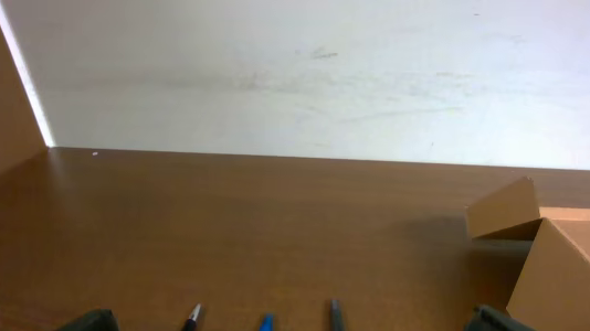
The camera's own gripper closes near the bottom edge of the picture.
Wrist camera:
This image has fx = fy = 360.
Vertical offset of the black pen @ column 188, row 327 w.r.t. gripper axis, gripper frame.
Down 0.156 m.
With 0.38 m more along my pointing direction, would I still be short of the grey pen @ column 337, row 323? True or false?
False.
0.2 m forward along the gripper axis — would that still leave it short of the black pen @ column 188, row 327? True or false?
False.
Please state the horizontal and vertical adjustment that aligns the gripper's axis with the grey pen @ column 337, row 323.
Right 0.035 m and down 0.158 m.
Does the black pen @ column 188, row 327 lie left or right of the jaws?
Left.
